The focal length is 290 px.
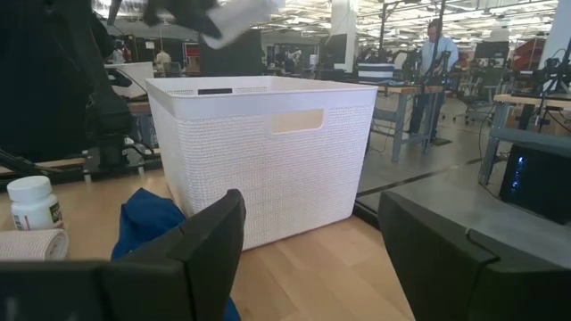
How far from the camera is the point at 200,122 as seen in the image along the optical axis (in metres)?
0.297

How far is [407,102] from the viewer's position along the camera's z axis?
3184 millimetres

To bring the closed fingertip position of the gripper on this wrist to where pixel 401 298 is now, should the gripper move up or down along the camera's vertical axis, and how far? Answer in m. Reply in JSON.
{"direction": "down", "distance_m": 0.136}

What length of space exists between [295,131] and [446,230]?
297mm

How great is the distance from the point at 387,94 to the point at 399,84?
19.7 cm

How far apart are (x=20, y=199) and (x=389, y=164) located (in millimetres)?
3225

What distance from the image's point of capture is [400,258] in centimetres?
8.9

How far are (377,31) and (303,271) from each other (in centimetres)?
439.8

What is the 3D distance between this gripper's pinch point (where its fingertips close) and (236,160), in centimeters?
23.7

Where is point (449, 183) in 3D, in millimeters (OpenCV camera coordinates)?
(1583, 241, 2755)

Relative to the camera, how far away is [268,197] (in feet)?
1.245

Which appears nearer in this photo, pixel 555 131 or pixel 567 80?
pixel 567 80

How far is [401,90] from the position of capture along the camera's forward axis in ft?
9.810

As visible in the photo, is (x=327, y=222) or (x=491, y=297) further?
(x=327, y=222)

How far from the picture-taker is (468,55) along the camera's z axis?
13.755 feet

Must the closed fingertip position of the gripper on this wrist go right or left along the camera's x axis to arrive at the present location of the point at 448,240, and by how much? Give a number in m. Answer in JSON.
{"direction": "right", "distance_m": 0.029}

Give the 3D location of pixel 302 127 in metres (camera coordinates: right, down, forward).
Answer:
(0.024, -0.042, 0.389)

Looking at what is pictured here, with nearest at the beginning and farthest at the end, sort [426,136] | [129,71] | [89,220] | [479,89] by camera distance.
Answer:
[89,220], [129,71], [426,136], [479,89]

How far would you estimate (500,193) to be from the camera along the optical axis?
245.0cm

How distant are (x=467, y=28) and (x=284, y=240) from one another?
198.43 inches

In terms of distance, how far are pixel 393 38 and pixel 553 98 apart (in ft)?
7.294

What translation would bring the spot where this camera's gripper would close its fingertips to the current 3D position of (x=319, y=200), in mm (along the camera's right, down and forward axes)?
(41, 44, 317)

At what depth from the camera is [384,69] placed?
3274 mm

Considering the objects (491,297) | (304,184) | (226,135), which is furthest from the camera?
(304,184)

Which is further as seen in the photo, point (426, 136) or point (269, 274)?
point (426, 136)

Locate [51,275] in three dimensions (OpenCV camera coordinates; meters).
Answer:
(-0.026, 0.013, 0.032)

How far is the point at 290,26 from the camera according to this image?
4380 millimetres
